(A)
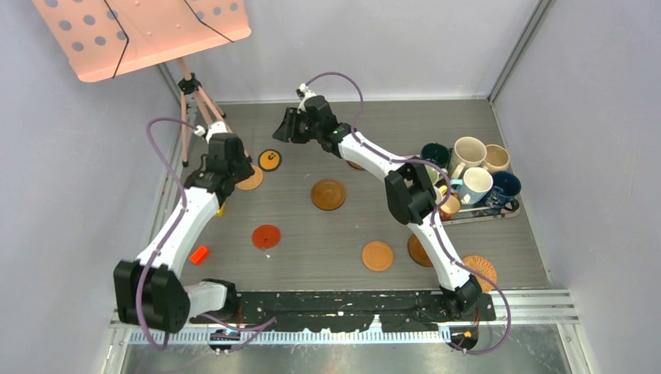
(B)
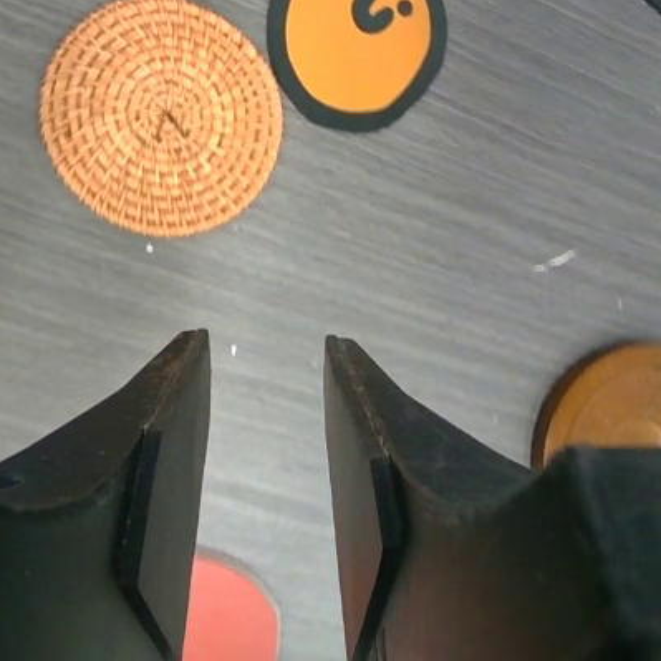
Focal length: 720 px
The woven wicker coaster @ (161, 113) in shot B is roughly ten centimetres across.
